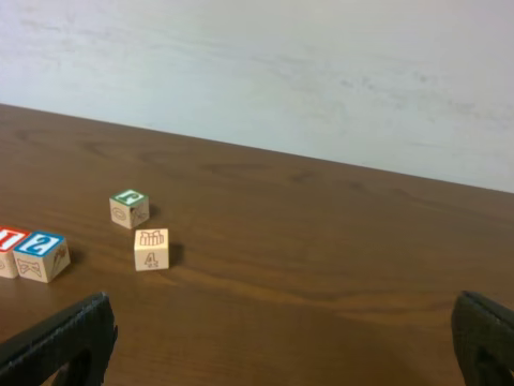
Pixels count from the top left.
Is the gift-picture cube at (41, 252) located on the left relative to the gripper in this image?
yes
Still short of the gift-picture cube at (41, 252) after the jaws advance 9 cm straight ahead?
yes
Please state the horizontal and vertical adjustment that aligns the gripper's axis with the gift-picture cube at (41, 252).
20.1 cm left, 9.7 cm down
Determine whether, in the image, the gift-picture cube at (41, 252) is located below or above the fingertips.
above
